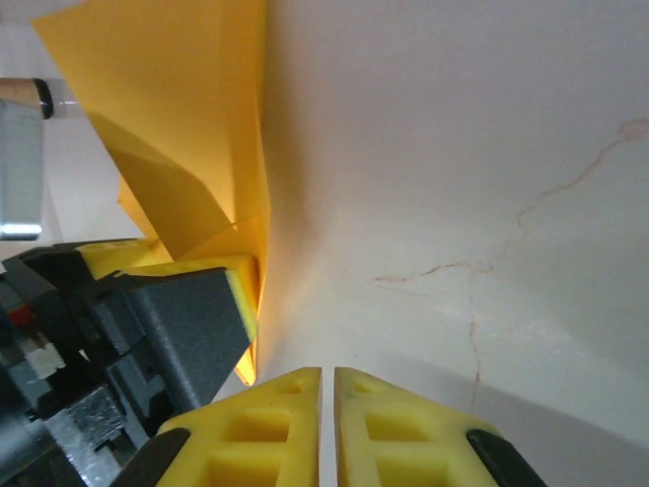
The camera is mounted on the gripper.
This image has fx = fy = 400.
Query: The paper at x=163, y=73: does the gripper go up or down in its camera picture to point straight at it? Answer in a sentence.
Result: To be aimed dead at the paper, I should move in my camera view up.
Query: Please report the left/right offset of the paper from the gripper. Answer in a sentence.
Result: The lateral move that lines the hand up with the paper is 6.8 cm left.
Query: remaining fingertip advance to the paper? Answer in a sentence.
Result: Along where the gripper points, the separation between its tips and the paper is 10.7 cm.
